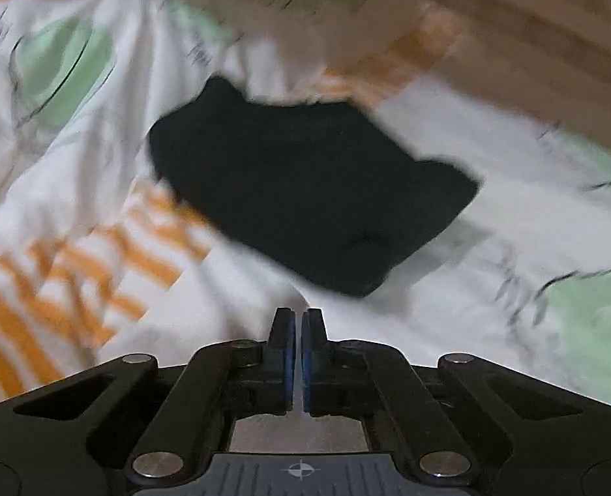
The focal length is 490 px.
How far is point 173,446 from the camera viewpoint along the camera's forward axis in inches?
2.61

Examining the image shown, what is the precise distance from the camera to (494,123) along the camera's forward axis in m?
0.720

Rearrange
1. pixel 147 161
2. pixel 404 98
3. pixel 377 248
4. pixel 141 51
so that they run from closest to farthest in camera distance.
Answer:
pixel 377 248
pixel 147 161
pixel 141 51
pixel 404 98

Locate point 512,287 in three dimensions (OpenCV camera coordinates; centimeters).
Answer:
(18.7, 3.8, 41.3)

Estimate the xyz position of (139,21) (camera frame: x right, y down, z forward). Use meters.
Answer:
(-0.186, -0.250, 0.476)

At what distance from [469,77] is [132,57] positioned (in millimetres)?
681

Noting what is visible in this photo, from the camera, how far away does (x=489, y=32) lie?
3.234 ft

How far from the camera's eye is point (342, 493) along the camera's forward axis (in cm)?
5.8

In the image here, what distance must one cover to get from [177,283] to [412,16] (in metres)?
0.884

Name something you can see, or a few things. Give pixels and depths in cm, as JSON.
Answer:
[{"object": "pale wooden bed rail", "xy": [566, 23], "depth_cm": 90.2}, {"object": "folded black garment", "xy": [312, 192], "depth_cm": 36.9}]

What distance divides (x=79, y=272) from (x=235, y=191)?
0.134 meters

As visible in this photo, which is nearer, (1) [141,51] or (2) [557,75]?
(1) [141,51]

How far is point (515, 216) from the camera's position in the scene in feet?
1.700

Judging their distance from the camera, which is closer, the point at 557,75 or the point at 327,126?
the point at 327,126

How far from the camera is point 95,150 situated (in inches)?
14.73

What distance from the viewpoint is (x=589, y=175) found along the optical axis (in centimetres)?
65.8

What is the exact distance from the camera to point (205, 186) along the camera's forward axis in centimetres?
37.7

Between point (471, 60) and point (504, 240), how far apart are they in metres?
0.607
